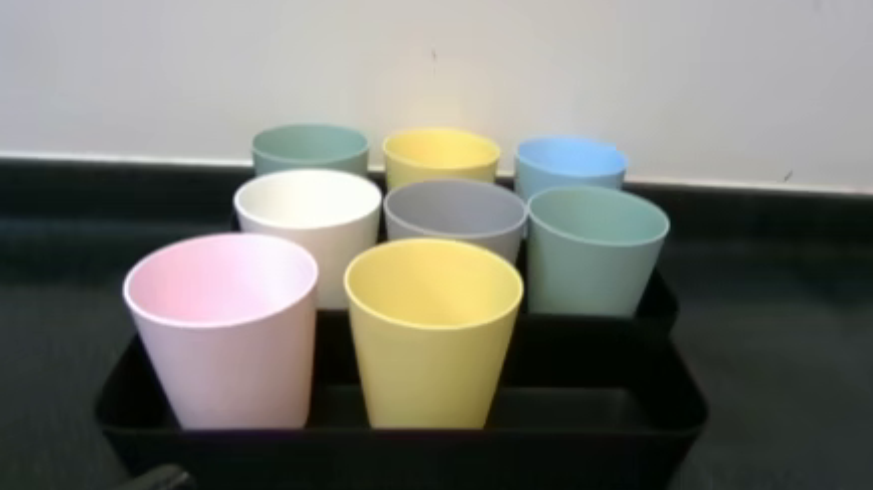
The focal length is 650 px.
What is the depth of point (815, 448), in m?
0.335
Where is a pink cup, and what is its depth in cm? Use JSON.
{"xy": [223, 328], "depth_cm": 23.4}
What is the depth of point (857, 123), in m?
0.489
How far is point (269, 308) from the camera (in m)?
0.294
